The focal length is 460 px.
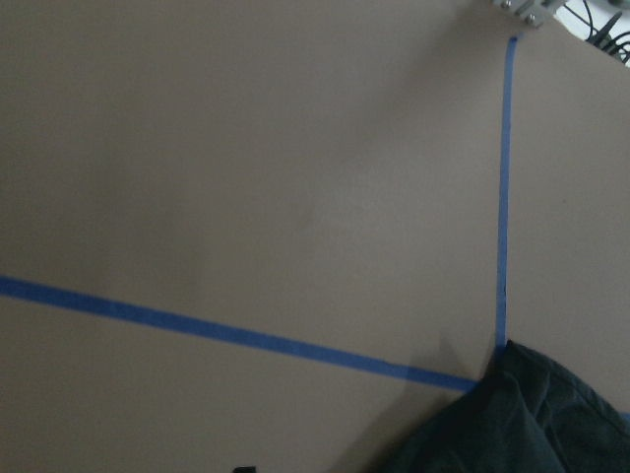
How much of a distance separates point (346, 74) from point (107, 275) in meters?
0.231

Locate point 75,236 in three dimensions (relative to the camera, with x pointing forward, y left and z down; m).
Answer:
(0.257, 0.135, -0.001)

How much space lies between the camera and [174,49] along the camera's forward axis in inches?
12.16

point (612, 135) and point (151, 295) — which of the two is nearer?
point (151, 295)

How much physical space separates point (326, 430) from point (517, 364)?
0.154 metres

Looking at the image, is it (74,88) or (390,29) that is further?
(390,29)

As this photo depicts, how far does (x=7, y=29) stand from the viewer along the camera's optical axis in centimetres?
26.9

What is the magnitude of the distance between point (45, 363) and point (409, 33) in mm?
370

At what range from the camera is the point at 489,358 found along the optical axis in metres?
0.344

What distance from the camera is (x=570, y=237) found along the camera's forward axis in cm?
41.5

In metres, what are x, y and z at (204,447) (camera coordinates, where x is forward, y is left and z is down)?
(0.256, 0.062, 0.117)

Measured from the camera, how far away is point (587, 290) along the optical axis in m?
0.405

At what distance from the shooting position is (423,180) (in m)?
0.364

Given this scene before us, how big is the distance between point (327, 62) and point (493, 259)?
0.205 meters

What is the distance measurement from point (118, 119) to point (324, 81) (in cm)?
15.3

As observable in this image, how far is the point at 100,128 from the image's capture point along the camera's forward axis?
0.907ft

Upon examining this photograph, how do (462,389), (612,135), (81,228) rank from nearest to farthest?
(81,228), (462,389), (612,135)

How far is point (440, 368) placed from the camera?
0.325 metres

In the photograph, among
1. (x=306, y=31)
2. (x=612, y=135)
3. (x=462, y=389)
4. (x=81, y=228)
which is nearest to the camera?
(x=81, y=228)

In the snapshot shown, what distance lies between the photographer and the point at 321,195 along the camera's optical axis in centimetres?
32.6

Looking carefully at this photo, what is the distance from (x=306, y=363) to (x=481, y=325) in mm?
144

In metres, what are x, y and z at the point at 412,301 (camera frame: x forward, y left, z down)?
(0.330, -0.070, 0.045)
